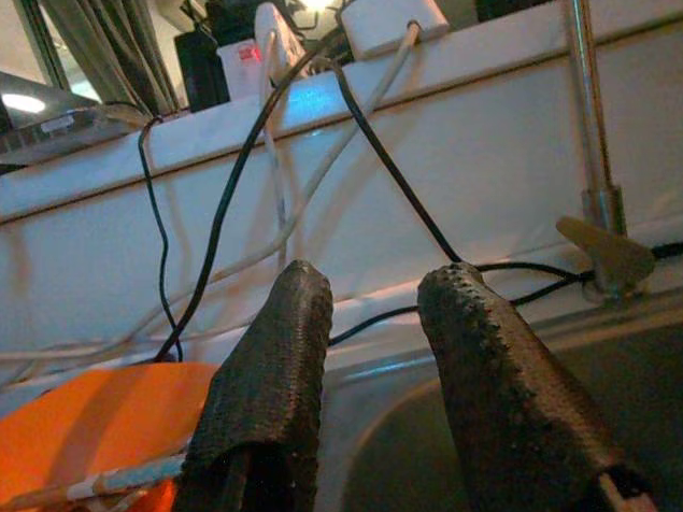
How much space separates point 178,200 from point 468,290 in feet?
1.184

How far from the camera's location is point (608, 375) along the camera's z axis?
0.331 meters

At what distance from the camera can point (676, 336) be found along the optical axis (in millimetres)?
322

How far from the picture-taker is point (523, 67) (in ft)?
1.154

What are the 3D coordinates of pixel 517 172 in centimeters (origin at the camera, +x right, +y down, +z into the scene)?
(15.5, -7.3, 37.9)

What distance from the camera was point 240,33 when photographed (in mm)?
418

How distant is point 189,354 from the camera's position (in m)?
0.433

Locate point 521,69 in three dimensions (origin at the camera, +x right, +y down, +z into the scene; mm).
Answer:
(147, -153, 352)

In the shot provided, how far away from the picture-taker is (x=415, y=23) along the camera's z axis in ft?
1.067

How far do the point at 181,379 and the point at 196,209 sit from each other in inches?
6.14

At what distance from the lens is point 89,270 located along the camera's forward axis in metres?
0.421

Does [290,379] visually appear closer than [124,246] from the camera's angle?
Yes

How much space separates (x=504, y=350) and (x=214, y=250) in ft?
0.980

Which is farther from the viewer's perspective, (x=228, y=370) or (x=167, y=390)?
(x=167, y=390)

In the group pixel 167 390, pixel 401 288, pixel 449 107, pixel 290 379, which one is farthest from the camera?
pixel 401 288

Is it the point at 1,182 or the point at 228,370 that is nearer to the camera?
the point at 228,370

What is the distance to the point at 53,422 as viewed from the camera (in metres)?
0.321

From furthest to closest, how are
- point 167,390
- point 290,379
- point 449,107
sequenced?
point 449,107
point 167,390
point 290,379

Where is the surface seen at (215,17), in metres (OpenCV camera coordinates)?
(-0.123, -0.232, 0.420)

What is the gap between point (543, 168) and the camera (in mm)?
376

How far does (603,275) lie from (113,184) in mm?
426

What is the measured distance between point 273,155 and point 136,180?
5.24 inches

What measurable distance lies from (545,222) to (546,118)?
0.296ft
